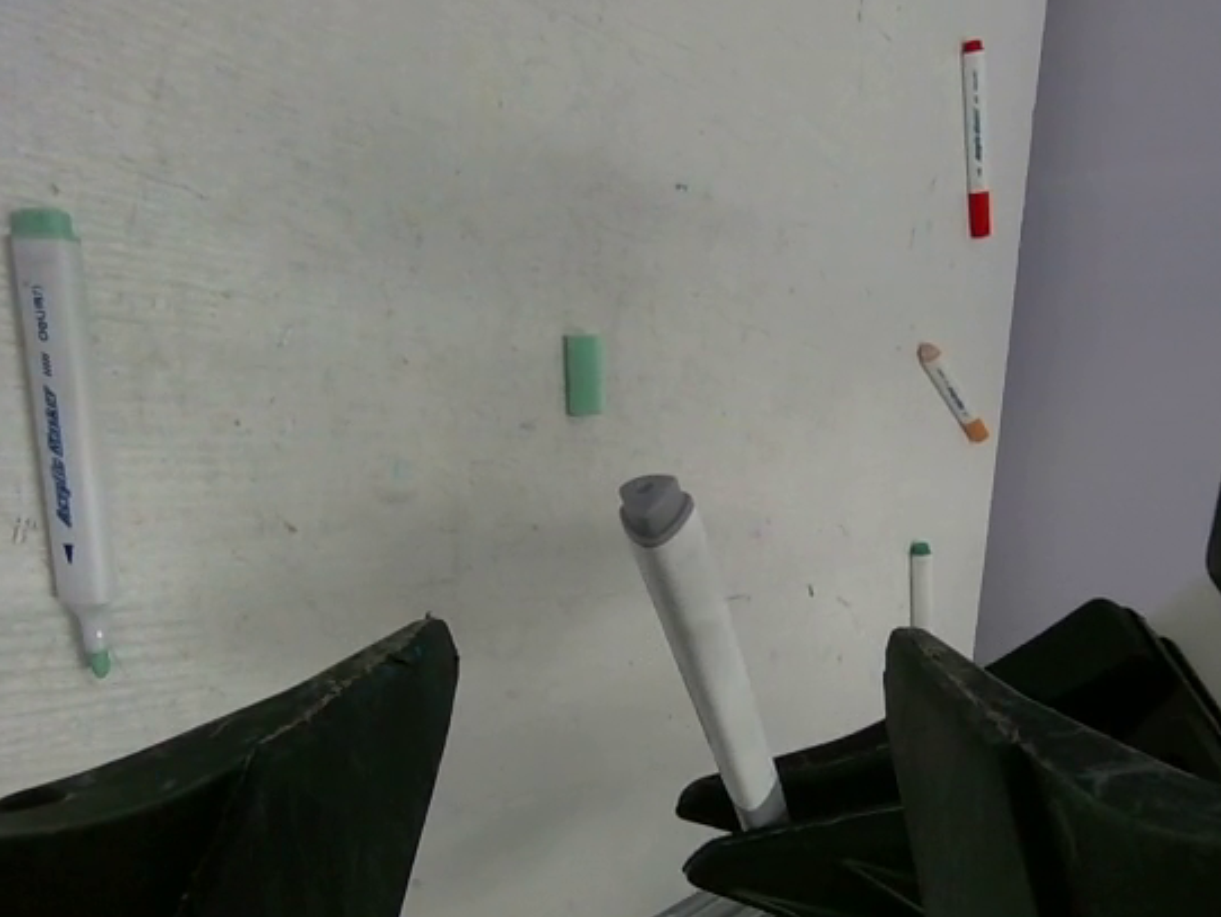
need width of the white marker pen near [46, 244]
0.013 meters
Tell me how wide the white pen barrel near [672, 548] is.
0.011 meters
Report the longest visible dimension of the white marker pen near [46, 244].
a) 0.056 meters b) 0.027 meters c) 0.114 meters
c)
